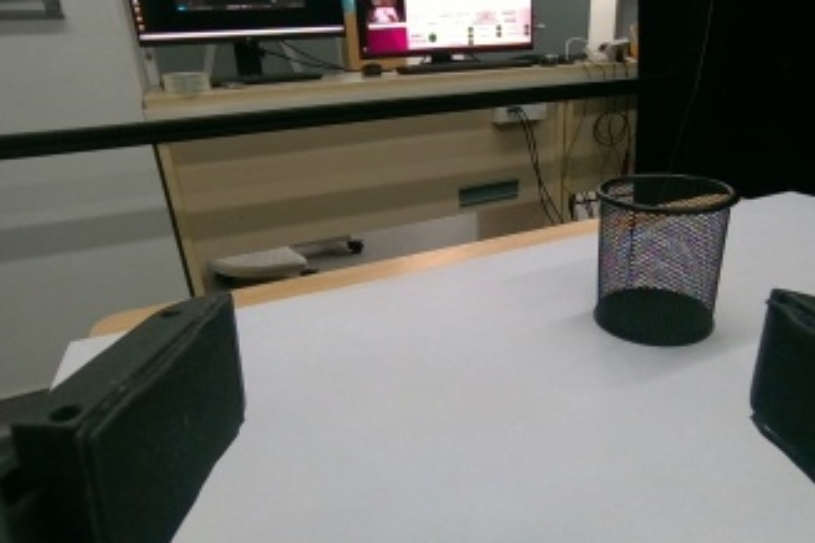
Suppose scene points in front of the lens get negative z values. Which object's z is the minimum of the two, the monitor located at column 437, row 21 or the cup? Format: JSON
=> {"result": "the monitor"}
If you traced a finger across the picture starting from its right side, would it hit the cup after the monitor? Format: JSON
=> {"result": "no"}
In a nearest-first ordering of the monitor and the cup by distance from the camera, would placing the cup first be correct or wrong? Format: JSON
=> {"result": "correct"}
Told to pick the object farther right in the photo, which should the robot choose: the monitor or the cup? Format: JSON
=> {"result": "the cup"}
